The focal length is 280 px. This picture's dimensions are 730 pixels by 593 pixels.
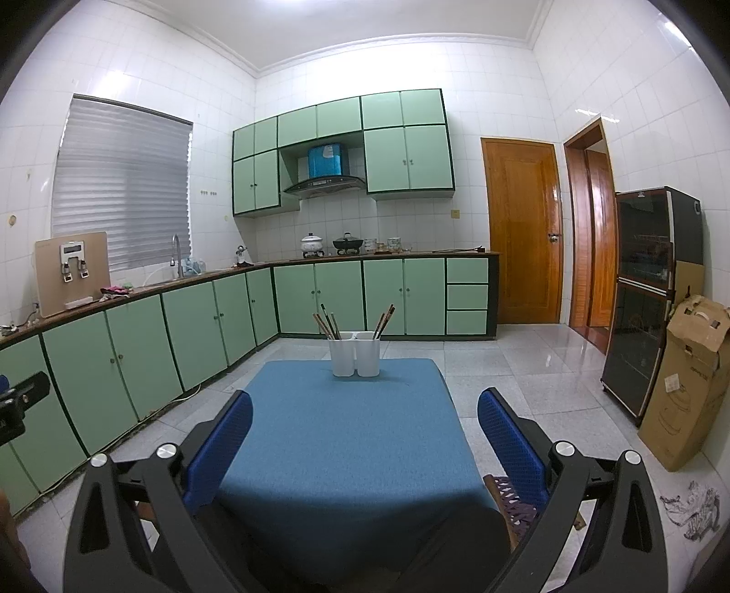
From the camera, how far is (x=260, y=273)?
252.4 centimetres

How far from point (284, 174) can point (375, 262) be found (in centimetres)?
141.5

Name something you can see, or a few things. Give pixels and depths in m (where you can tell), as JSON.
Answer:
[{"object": "cardboard box", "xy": [689, 383]}, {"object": "woven seat", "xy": [511, 502]}, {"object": "white two-compartment utensil holder", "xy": [355, 354], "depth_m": 0.823}, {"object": "blue cloth", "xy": [342, 438], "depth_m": 0.556}, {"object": "dark cabinet", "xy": [639, 297]}]

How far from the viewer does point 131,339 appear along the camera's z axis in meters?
1.180

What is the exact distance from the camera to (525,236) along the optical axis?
2.555 metres

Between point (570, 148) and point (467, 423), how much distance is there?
116.73 inches

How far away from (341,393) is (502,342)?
2033 millimetres

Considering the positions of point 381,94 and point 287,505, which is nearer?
point 287,505

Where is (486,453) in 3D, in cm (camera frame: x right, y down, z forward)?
(54.1, 63.9, 105.3)

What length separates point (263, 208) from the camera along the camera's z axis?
268.6 cm

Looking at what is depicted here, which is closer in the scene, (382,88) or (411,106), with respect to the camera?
(411,106)

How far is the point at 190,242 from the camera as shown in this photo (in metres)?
2.207

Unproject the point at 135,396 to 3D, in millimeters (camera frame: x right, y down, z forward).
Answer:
(-1337, 500, 1167)

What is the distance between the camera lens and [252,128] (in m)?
2.469

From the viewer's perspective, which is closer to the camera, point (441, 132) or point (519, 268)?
point (441, 132)

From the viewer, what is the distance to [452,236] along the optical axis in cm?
274.5

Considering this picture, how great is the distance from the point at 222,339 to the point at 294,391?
4.976 feet

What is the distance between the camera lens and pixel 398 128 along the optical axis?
7.136ft
